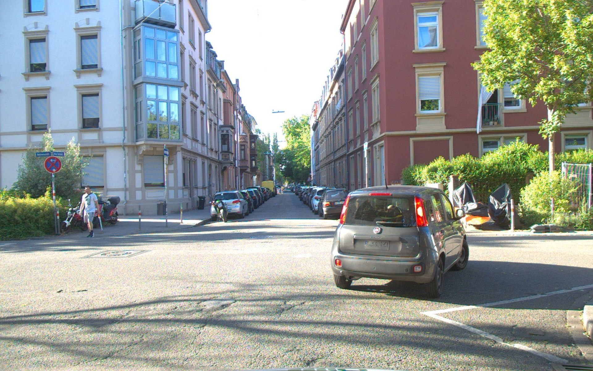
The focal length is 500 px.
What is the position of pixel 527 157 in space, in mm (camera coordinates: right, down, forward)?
(9939, -1045, 21909)

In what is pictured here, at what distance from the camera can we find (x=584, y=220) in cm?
1552

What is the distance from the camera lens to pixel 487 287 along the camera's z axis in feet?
25.1

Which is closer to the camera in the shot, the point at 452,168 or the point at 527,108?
the point at 452,168

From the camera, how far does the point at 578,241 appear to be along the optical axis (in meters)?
12.3

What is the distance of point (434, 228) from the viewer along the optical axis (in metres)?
6.89

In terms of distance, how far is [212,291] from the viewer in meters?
7.43

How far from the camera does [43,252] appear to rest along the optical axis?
12757 mm

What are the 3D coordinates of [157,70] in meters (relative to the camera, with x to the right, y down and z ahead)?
(-8.16, -6.08, 28.30)

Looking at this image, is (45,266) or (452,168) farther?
(452,168)

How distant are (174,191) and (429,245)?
25235 mm

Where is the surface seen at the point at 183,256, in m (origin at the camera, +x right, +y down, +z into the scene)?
(-2.60, 1.56, 10.99)

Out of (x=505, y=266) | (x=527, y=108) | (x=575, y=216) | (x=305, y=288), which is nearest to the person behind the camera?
(x=305, y=288)

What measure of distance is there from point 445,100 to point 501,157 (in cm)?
514

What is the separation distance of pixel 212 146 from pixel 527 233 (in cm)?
3370

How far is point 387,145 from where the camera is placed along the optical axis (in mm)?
26645

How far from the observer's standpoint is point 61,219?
1937 centimetres

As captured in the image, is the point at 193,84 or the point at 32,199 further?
the point at 193,84

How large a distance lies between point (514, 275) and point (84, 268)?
8196 millimetres

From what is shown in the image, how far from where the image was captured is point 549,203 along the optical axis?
55.9 ft

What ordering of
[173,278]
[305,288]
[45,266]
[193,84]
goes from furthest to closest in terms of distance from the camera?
[193,84]
[45,266]
[173,278]
[305,288]

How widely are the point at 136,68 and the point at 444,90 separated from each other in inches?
681

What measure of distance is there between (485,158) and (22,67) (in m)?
26.4
